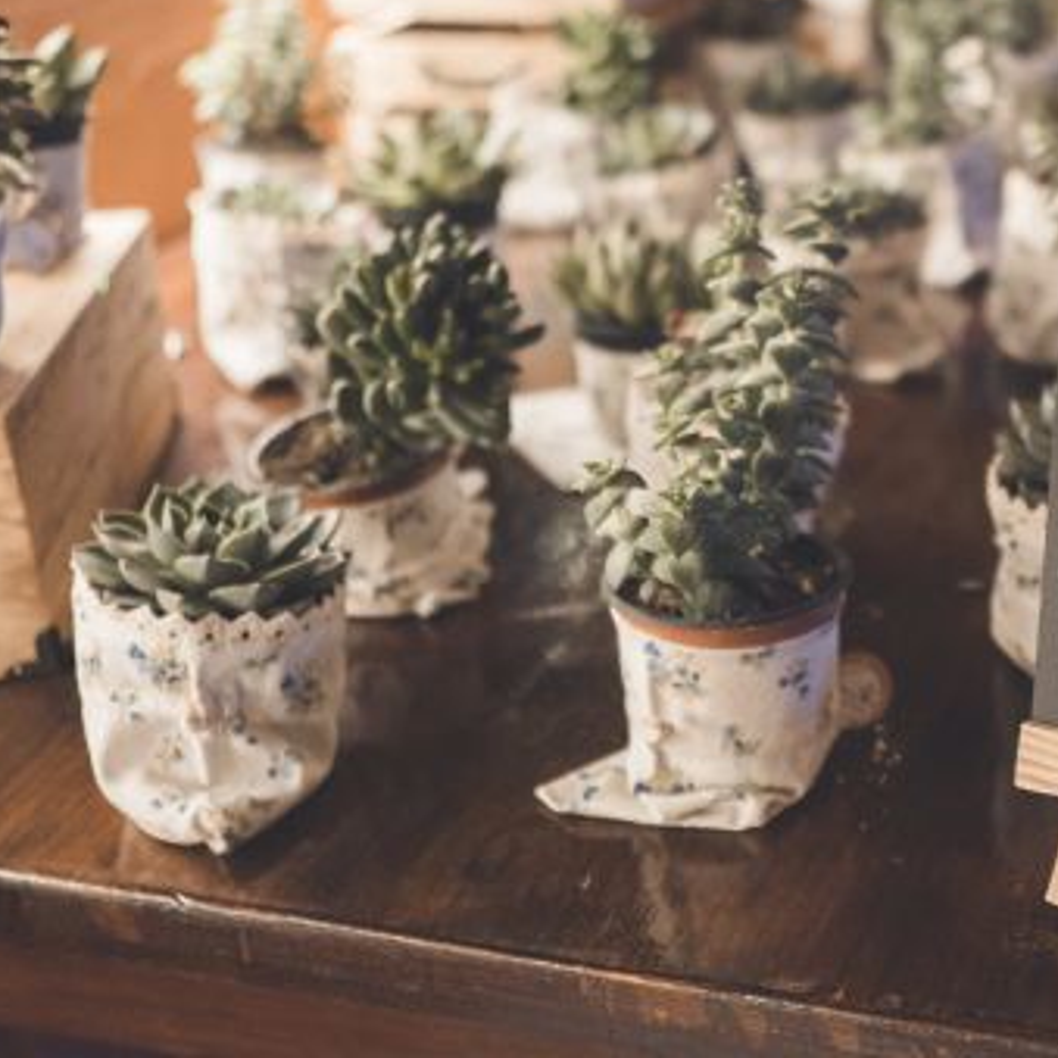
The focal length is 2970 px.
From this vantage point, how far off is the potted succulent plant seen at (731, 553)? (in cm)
roughly 74.3 centimeters
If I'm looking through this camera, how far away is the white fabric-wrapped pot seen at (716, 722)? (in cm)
roughly 75.3 centimeters
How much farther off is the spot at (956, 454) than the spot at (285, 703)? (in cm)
roughly 22.8 centimeters
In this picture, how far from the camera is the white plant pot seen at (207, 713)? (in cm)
roughly 74.5 centimeters
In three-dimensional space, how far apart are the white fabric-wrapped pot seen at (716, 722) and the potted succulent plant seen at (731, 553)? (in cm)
roughly 4.5 centimeters
